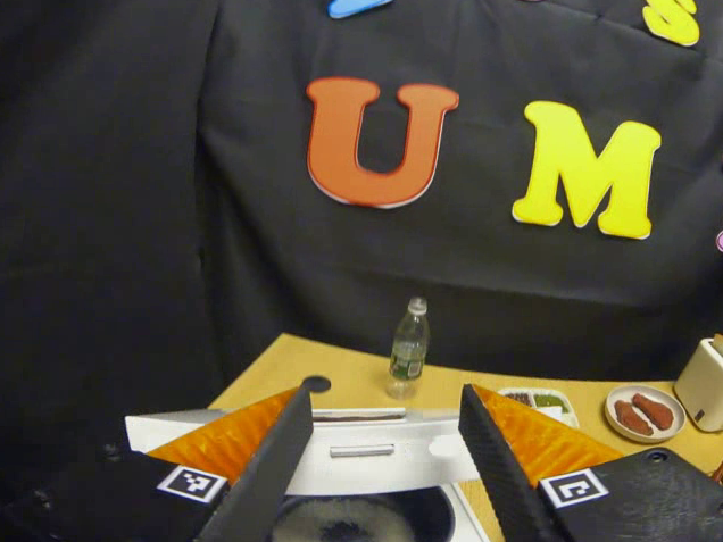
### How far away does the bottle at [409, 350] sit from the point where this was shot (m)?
0.556

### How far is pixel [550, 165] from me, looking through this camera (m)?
0.617

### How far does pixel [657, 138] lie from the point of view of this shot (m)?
0.531

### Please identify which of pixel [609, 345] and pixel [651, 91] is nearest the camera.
pixel [651, 91]

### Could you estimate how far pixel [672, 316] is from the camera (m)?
0.648

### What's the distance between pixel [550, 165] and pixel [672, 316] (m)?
0.545

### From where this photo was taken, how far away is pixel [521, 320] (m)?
0.713

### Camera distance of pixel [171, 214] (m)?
0.685

